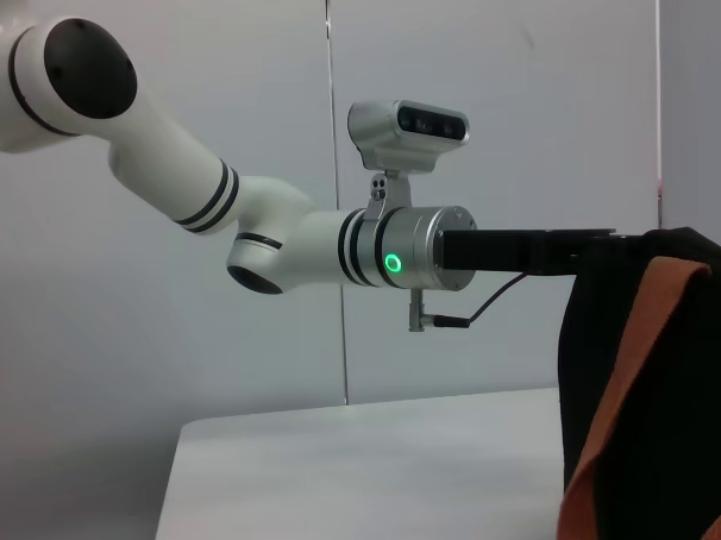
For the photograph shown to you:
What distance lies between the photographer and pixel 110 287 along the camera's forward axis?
802 mm

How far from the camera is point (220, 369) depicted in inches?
32.63

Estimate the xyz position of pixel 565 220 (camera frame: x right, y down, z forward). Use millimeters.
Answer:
(251, -60, 883)

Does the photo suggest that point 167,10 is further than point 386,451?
Yes

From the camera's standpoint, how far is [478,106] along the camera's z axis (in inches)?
33.65

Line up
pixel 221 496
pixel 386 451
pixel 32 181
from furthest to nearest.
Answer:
pixel 32 181 → pixel 386 451 → pixel 221 496

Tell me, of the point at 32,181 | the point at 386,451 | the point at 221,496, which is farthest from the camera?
the point at 32,181

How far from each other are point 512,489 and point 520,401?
27.0cm

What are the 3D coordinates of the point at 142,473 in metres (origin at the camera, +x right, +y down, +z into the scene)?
(-0.247, 0.231, 0.822)

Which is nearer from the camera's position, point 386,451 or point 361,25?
point 386,451

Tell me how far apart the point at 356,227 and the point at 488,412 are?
367 mm

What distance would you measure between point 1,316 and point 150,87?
296 mm

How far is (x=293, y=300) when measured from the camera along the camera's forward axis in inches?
32.93

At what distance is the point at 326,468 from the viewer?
635mm

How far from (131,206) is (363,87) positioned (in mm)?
293

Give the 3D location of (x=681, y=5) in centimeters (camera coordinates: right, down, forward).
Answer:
(37.9, -31.3, 85.9)

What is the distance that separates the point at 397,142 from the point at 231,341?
426mm

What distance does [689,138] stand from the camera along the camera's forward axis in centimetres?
86.4

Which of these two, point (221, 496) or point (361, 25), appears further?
point (361, 25)

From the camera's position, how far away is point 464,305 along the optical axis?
87.2 cm

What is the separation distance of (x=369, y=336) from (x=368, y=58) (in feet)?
1.056

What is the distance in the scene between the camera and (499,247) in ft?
1.447

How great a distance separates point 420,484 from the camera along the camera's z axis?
1.941 feet
